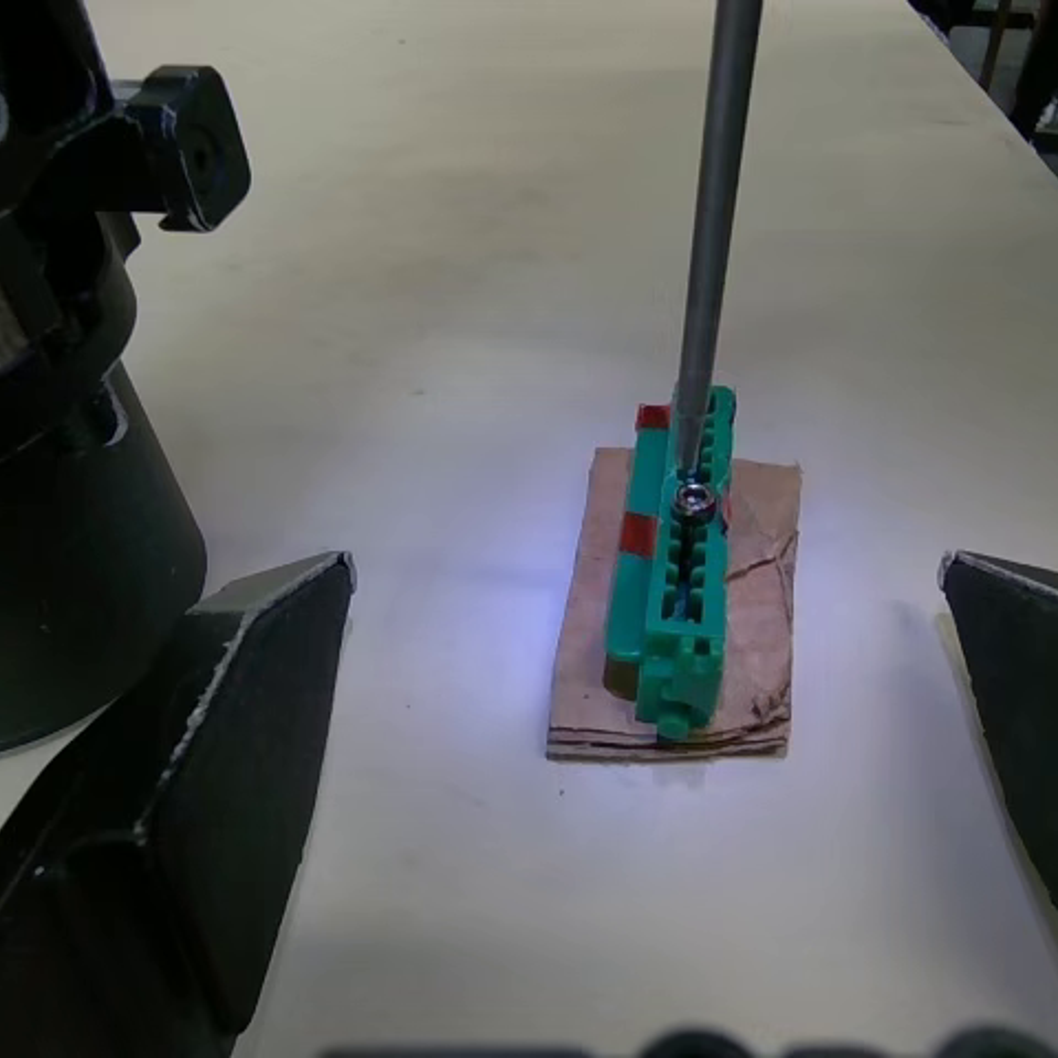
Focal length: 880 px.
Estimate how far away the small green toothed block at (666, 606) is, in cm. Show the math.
True size ≈ 3.4 cm
Edge pixels: (661, 737), (674, 444)
Size in the image = √((674 − 661)² + (737 − 444)²) = 293 px
Depth = focal length × true size ÷ size in the image = 880 × 3.4 ÷ 293 = 10.2 cm
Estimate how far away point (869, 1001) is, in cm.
7.8
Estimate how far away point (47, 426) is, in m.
0.078
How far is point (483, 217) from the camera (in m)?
0.179
